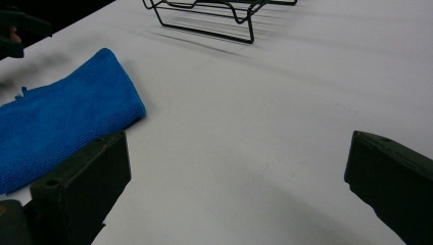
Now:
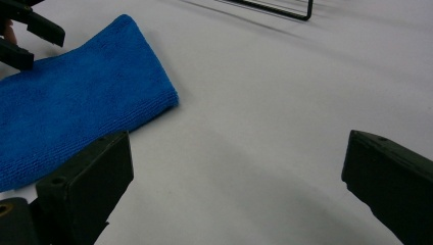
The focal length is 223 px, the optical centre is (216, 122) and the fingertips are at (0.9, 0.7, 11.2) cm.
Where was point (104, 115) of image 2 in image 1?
[83, 127]
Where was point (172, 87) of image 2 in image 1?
[139, 102]
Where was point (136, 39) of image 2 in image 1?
[114, 67]
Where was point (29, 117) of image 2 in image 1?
[21, 135]
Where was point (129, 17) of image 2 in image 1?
[108, 50]
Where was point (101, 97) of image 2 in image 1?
[82, 114]
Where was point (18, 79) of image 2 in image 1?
[14, 105]
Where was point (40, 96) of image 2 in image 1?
[31, 118]
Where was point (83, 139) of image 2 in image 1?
[65, 147]
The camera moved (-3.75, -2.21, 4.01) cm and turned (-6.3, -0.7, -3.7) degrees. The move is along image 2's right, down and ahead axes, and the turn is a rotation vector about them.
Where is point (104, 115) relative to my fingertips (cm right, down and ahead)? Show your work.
Match in image 1: (83, 127)
Lens distortion: small
Corrected for the turn = (83, 127) rotated by (6.3, 0.7, 3.7) degrees = (87, 94)
Disparity in y = 94 - 115 = -21 px
Pixels from centre = 94 - 122 = -28 px
Depth = (focal length * move down - pixels from centre * move ahead) / disparity = (223 * (-2.21) - (-28) * 4.01) / (-21) = (-492.83 - (-112.28)) / (-21) = -380.55 / (-21) = 18.1 cm
Right of the camera = (x - centre x) * depth / focal length = (104 - 216) * 18.1 / 223 = -9.1 cm
Down from the camera = (y - centre y) * depth / focal length = (115 - 122) * 18.1 / 223 = -0.6 cm
Offset = (right, down, depth) - fingertips = (-9.1, -0.6, 18.1) - (0.9, 0.7, 11.2) = (-10.0, -1.3, 6.9) cm
Between the fingers? no
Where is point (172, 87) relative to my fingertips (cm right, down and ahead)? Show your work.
Match in image 1: (139, 102)
Lens distortion: small
Corrected for the turn = (139, 102) rotated by (6.3, 0.7, 3.7) degrees = (143, 72)
Disparity in x = 143 - 172 = -29 px
Pixels from centre = 143 - 216 = -73 px
Depth = (focal length * move right - pixels from centre * move ahead) / disparity = (223 * (-3.75) - (-73) * 4.01) / (-29) = (-836.25 - (-292.73)) / (-29) = -543.52 / (-29) = 18.7 cm
Right of the camera = (x - centre x) * depth / focal length = (172 - 216) * 18.7 / 223 = -3.7 cm
Down from the camera = (y - centre y) * depth / focal length = (87 - 122) * 18.7 / 223 = -2.9 cm
Offset = (right, down, depth) - fingertips = (-3.7, -2.9, 18.7) - (0.9, 0.7, 11.2) = (-4.6, -3.6, 7.5) cm
Between the fingers? no
